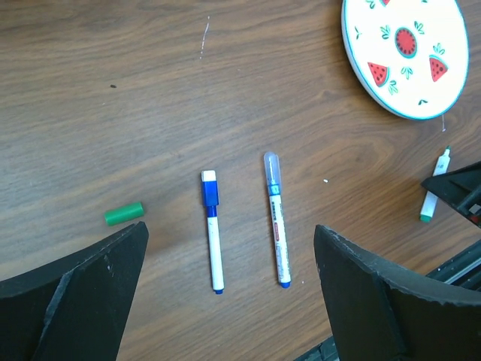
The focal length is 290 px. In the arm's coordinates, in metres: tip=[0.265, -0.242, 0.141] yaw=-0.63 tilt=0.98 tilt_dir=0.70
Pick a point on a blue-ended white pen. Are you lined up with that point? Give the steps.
Blue-ended white pen: pixel (212, 229)
Where the gripper would land if lowered straight down: (188, 222)
Gap right in the picture ≈ 0.020 m
Gap up in the picture ≈ -0.007 m
Picture right, in the arm's axes = (cos(yaw), sin(yaw)) = (cos(-0.63), sin(-0.63)) = (0.808, -0.589)
Picture up, in the arm's axes = (-sin(yaw), cos(yaw)) = (0.589, 0.808)
Move = gap right × picture right + gap up × picture up = 0.020 × (0.808, -0.589) + (-0.007) × (0.589, 0.808) = (0.012, -0.017) m
Target = tip + move = (0.265, -0.242) + (0.012, -0.017) = (0.277, -0.259) m
Distance to move = √(0.012² + (-0.017)²) = 0.021 m
Lined up (within 0.02 m)? 0.021 ≥ 0.02, so no
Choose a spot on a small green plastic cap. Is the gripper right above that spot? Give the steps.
Small green plastic cap: pixel (124, 214)
Where the gripper would land if lowered straight down: (188, 222)
Gap right in the picture ≈ -0.055 m
Gap up in the picture ≈ 0.007 m
Picture right, in the arm's axes = (cos(yaw), sin(yaw)) = (cos(-0.63), sin(-0.63)) = (0.808, -0.589)
Picture up, in the arm's axes = (-sin(yaw), cos(yaw)) = (0.589, 0.808)
Move = gap right × picture right + gap up × picture up = -0.055 × (0.808, -0.589) + 0.007 × (0.589, 0.808) = (-0.040, 0.038) m
Target = tip + move = (0.265, -0.242) + (-0.040, 0.038) = (0.225, -0.204) m
Distance to move = √((-0.040)² + 0.038²) = 0.055 m
Lined up (within 0.02 m)? 0.055 ≥ 0.02, so no
